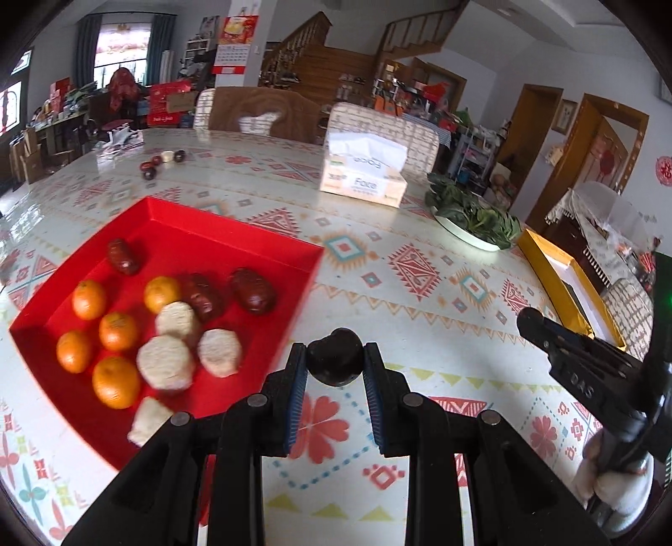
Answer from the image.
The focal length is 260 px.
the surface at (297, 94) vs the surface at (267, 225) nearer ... the surface at (267, 225)
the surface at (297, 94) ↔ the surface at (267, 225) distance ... 71 cm
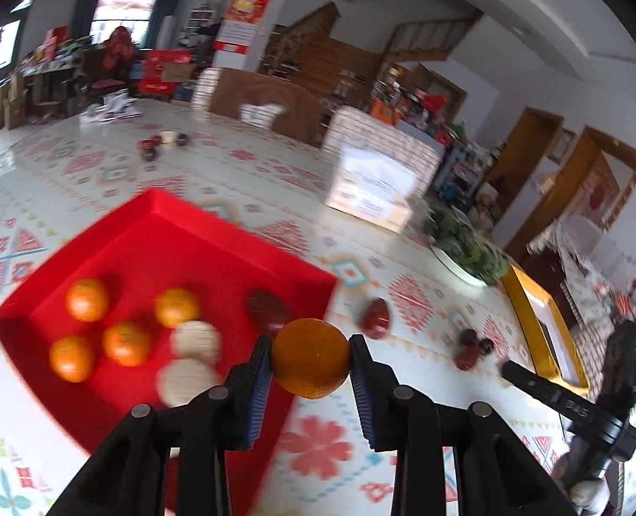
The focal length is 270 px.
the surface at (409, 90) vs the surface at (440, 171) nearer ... the surface at (409, 90)
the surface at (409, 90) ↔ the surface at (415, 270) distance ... 315 cm
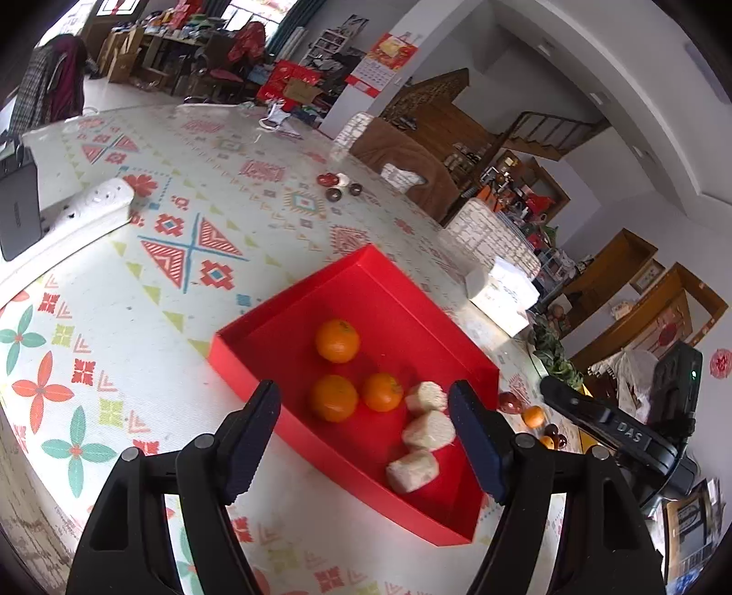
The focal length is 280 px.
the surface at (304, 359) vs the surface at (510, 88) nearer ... the surface at (304, 359)
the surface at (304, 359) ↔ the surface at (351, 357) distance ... 4 cm
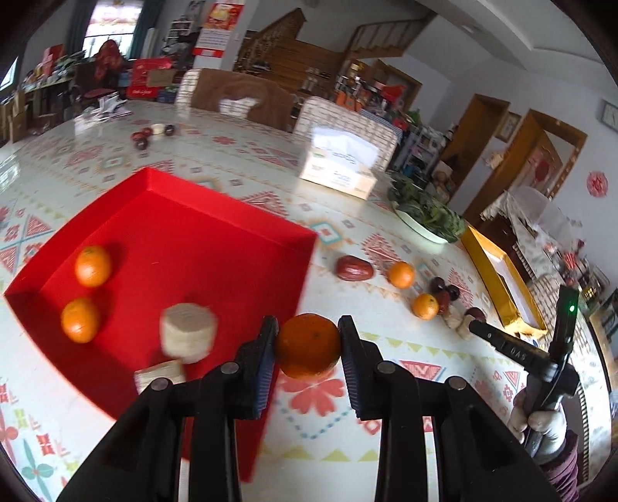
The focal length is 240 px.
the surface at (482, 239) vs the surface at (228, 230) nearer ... the surface at (228, 230)
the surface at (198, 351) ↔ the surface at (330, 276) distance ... 17 cm
